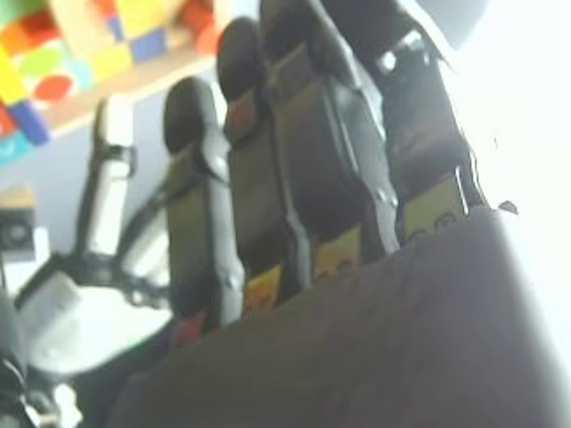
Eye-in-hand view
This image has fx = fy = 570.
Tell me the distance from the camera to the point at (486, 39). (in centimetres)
approx. 45.2 centimetres
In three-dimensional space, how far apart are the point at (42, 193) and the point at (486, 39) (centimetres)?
approx. 39.5 centimetres
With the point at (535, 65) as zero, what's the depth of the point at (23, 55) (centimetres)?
approx. -10.8 centimetres
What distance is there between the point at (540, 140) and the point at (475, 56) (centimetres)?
approx. 8.7 centimetres
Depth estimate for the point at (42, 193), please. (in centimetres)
approx. 50.9 centimetres
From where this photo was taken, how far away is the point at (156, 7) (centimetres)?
approx. 38.0 centimetres
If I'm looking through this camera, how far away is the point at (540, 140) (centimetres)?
approx. 48.6 centimetres
